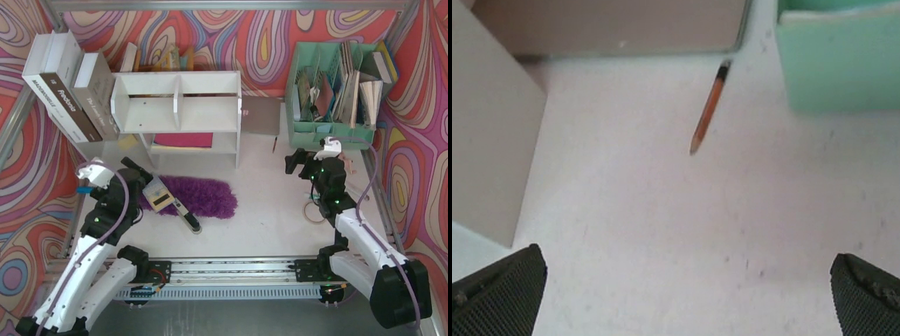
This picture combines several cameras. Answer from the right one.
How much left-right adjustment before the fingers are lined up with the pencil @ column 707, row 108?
right by 1.2 centimeters
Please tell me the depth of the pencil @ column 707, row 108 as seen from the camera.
35.7 centimeters
